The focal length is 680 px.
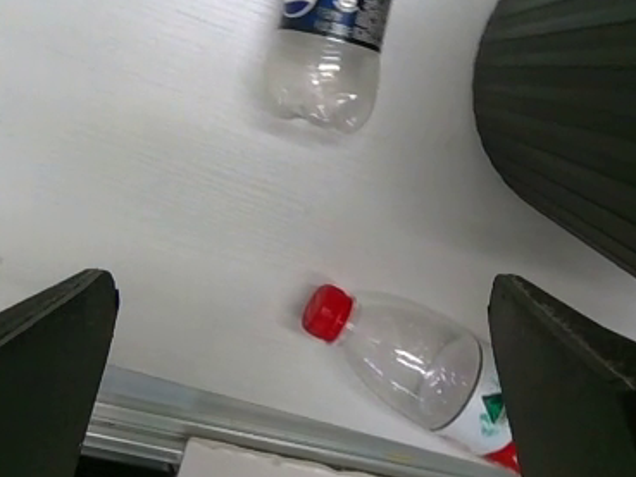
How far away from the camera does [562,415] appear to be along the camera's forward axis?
0.342ft

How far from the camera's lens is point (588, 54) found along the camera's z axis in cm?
25.5

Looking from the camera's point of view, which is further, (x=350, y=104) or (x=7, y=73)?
(x=7, y=73)

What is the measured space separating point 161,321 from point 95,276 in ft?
0.958

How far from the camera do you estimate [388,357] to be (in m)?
0.404

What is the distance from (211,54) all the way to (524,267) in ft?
0.797

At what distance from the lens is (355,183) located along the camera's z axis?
0.419 metres

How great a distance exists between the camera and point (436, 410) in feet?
1.324

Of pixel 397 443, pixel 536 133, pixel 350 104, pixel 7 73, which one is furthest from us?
pixel 397 443

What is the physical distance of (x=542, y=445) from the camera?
114 millimetres

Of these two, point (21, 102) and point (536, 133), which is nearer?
point (536, 133)

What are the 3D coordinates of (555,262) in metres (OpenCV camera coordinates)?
(0.158, 0.016, 0.449)

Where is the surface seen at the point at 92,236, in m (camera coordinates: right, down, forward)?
(-0.136, -0.001, 0.408)

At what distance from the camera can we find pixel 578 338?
0.338ft

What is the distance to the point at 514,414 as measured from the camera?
13.1cm

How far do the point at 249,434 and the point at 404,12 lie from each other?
0.949 ft

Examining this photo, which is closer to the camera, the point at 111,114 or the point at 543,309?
the point at 543,309

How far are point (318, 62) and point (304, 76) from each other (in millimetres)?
10

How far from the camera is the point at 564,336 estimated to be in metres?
0.105

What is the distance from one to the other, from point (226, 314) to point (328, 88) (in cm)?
16.2

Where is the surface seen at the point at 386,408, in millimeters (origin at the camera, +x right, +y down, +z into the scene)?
(47, 115, 462)

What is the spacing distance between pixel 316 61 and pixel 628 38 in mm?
163

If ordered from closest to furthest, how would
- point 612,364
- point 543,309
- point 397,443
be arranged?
point 612,364
point 543,309
point 397,443
